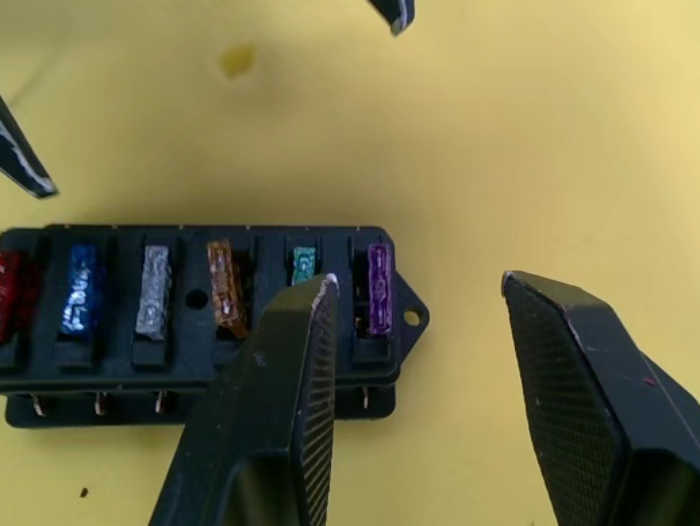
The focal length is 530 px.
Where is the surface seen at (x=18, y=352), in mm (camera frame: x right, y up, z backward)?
(-72, -19, -119)

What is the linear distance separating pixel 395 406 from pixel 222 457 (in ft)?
0.246

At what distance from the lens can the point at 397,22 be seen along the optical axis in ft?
0.341

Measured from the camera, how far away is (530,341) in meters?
0.087

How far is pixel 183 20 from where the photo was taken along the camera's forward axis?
0.176 meters

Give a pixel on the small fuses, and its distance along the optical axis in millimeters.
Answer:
(153,292), 124 millimeters

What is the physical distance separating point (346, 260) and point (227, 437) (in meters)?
0.073

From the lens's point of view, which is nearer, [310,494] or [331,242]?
[310,494]

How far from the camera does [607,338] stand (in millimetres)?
68

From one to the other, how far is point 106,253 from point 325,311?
6.9cm

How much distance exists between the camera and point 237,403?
6.5cm

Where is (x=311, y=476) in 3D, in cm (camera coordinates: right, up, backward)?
(-0.5, -2.6, -6.6)

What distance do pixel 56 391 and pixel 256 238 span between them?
0.183 ft

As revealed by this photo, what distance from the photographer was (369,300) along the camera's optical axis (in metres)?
0.126

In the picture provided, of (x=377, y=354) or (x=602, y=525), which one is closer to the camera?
(x=602, y=525)

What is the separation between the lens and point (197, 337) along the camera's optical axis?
124 mm

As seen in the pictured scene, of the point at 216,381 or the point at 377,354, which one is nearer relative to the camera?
the point at 216,381

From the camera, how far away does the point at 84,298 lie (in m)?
0.122
